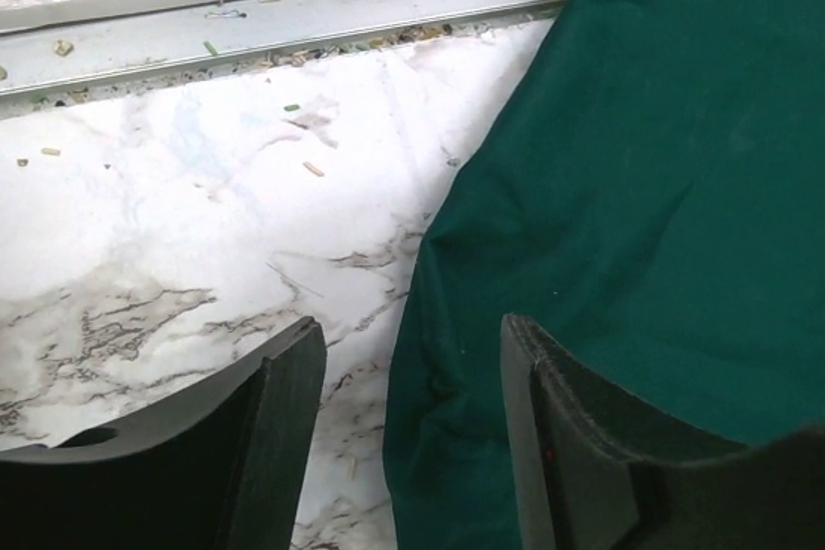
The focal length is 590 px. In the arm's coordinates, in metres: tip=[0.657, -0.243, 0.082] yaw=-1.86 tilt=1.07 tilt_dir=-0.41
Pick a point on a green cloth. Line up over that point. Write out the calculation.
Green cloth: pixel (685, 195)
Going straight down, the gripper lands at: (382, 338)
Gap right in the image ~ 0.116 m
Gap up in the image ~ 0.055 m
Image right, in the arm's axes = (cos(yaw), sin(yaw)) = (cos(-1.86), sin(-1.86)) = (-0.285, -0.958)
Image up, in the arm's axes = (-sin(yaw), cos(yaw)) = (0.958, -0.285)
Move = gap right * image right + gap up * image up = 0.116 * (-0.285, -0.958) + 0.055 * (0.958, -0.285) = (0.020, -0.127) m
New position = tip + move = (0.657, -0.243) + (0.020, -0.127) = (0.677, -0.370) m
Length of the move = sqrt(0.020**2 + (-0.127)**2) = 0.129 m
Already lined up (within 0.02 m)? 0.129 >= 0.02, so no
